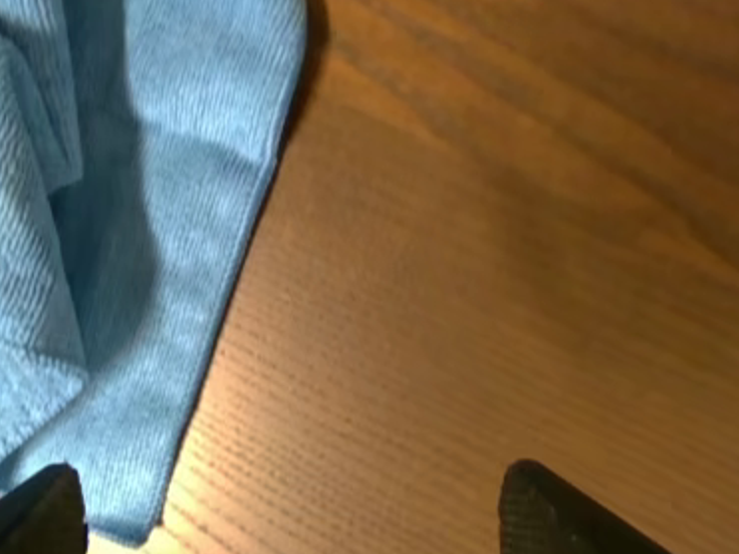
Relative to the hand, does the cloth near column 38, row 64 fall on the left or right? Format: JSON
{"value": "left"}

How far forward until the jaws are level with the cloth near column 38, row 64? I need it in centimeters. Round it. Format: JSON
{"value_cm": 14}

